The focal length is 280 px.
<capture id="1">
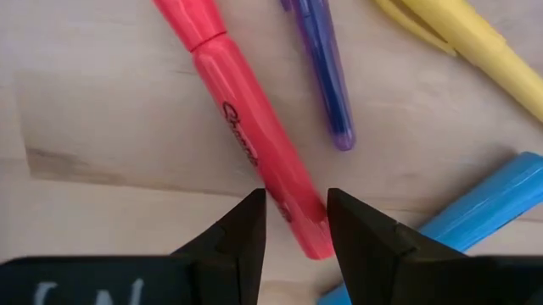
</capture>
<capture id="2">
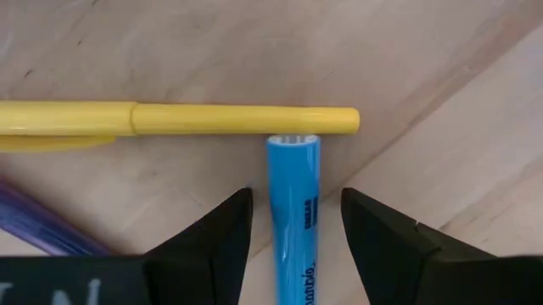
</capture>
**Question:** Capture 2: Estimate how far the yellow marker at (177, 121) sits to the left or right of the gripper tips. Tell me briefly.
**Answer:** Just about 42 millimeters left.

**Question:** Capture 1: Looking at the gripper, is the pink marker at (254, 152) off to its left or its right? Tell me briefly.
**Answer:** The answer is left.

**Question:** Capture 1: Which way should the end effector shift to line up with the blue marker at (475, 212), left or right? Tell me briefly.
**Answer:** Right for the blue marker at (475, 212).

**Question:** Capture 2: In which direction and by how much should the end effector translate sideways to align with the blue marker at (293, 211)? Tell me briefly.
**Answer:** For the blue marker at (293, 211): 3 millimeters left.

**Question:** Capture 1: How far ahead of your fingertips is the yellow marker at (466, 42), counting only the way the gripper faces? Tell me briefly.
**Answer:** About 11 millimeters.

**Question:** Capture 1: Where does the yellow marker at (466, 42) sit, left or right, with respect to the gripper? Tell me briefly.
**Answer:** Right.

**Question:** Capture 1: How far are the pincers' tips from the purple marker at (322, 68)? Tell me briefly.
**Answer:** About 52 millimeters straight-line.

